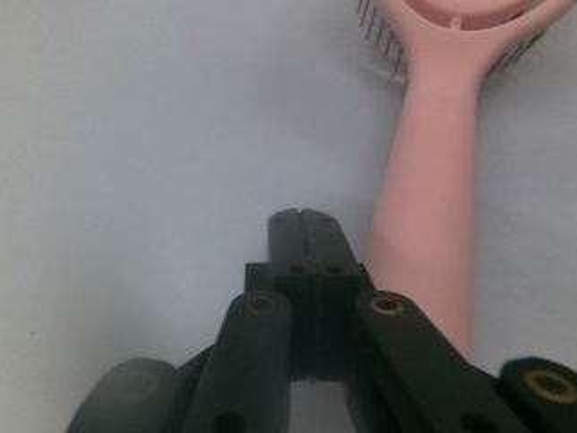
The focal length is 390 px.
Question: What distance separates the hairbrush handle at (430, 217) from the camera?
Answer: It's roughly 8.9 cm from the lens.

Question: distance from camera to the spot at (512, 101)?
Answer: It's about 13.8 cm away.

Question: Which is nearer in depth, the spot at (98, 64) or the spot at (480, 217)?
Answer: Pretty sure it's the spot at (480, 217).

Question: Can you tell me whether the spot at (348, 192) or the spot at (430, 219) is closer to the camera?
Answer: The spot at (430, 219) is nearer the lens.

Question: Give me the depth of the spot at (18, 374).
Answer: Estimated at 12.0 cm.

